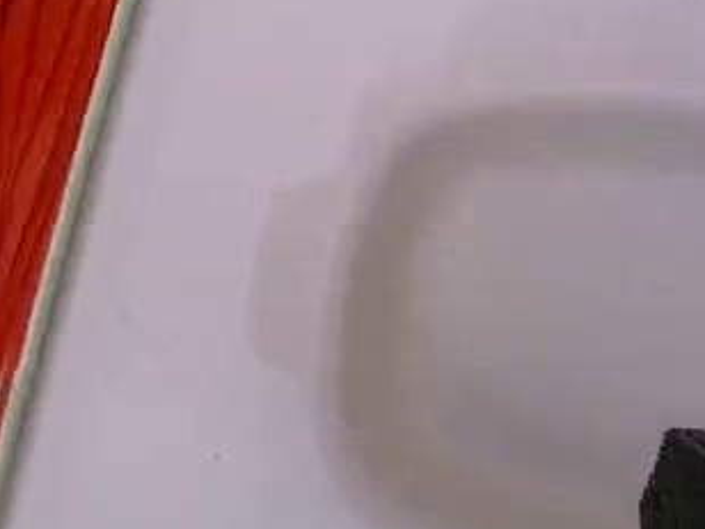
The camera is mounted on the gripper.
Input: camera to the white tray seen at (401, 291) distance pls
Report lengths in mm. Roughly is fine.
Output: 313 mm, roughly.
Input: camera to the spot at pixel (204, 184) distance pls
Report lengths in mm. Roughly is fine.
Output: 331 mm, roughly.
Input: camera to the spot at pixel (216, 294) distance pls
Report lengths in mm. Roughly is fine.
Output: 326 mm, roughly.
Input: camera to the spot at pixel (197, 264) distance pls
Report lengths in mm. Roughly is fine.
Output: 329 mm, roughly.
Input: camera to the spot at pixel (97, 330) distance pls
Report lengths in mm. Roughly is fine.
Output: 333 mm, roughly.
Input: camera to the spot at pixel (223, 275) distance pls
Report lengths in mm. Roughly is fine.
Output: 326 mm, roughly.
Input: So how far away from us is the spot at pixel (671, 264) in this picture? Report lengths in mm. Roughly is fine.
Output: About 298 mm from the camera.
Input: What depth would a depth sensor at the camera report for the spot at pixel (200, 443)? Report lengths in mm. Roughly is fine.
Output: Maybe 321 mm.
